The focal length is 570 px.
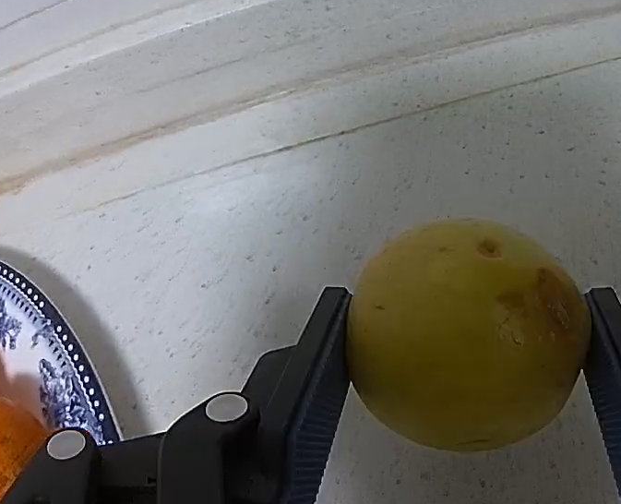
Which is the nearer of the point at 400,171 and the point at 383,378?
the point at 383,378

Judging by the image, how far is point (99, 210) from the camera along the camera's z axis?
0.210 meters

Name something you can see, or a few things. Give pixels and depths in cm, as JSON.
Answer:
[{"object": "blue-patterned plate", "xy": [41, 365], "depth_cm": 17.0}, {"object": "large yellow-green fruit", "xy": [463, 335], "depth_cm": 8.7}]

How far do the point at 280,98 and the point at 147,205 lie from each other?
0.066 m

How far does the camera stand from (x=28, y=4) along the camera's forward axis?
178mm

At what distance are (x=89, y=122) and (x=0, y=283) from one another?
0.072 metres

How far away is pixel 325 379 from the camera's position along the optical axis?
9.5cm

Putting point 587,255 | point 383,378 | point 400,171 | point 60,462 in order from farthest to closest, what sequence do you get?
point 400,171 > point 587,255 > point 383,378 > point 60,462

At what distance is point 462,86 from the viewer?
0.200 metres

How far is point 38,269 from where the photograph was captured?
0.668 feet

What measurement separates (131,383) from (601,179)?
0.547 ft

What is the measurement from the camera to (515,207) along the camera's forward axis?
0.172m

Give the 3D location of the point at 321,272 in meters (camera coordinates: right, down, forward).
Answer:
(0.003, 0.006, 0.177)

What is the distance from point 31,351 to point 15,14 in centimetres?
11.7

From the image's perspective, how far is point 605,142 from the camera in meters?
0.175

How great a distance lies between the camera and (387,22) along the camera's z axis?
7.76 inches

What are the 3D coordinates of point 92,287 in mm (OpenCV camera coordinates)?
(-79, 15, 194)

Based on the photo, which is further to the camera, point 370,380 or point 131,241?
point 131,241
